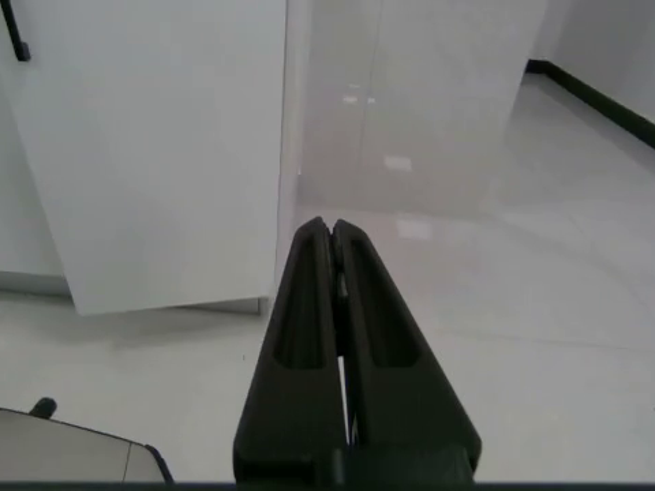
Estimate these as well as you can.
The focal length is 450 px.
Prompt: Could you estimate how far pixel 90,115 is from the camera? Tell me briefly.
Response: 663 millimetres from the camera.

Prompt: How far does the camera sit from pixel 460,347? Tell me briefly.
Response: About 981 millimetres.

Prompt: Range to pixel 456,340? Tell me briefly.
Response: Somewhere near 993 millimetres.

Prompt: Depth-wise, which is further back, pixel 202,259 or pixel 546,171? Tell me briefly.
Response: Pixel 546,171, I'd say.

Prompt: From this vantage point, how far off is pixel 209,448? Tell me briefly.
Response: Roughly 749 millimetres.

Prompt: In this image, is pixel 324,32 over 2000 millimetres away from the camera?
Response: nope

Prompt: What's the length of the vector from pixel 209,448 to pixel 546,171? Tell me briefly.
Response: 1483 millimetres or so.

